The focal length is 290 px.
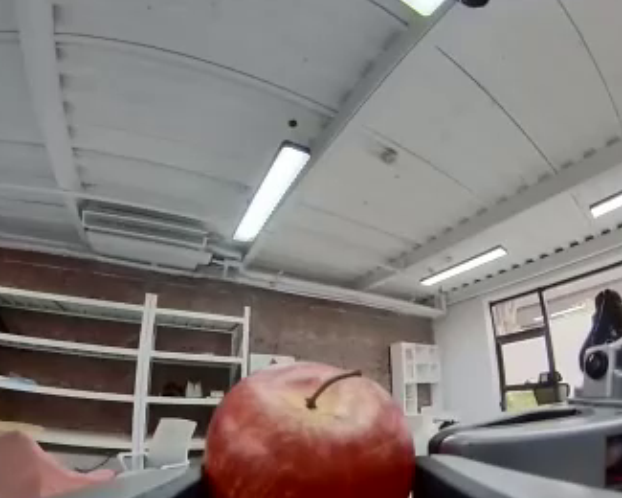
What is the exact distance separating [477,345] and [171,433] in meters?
4.474

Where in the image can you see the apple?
(307,466)

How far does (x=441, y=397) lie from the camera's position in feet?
13.489

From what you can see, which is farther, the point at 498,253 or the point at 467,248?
the point at 467,248

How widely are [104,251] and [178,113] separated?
5.773ft

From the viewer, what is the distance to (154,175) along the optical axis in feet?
7.141

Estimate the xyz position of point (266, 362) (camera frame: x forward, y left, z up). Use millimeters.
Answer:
(2572, 421, -1078)

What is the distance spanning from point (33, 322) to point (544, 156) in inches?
183.08

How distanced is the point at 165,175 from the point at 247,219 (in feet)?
2.512

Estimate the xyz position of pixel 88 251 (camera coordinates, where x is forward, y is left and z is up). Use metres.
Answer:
(2.581, 2.290, 0.086)

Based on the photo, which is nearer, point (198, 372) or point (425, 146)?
point (425, 146)

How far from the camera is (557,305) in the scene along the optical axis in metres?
3.385

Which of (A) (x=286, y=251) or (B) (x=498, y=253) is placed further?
(A) (x=286, y=251)

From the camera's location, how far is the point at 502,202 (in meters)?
2.508

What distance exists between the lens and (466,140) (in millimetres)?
1949

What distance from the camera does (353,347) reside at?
3828mm

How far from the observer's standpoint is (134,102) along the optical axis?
5.230ft

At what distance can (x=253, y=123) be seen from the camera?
1857 millimetres
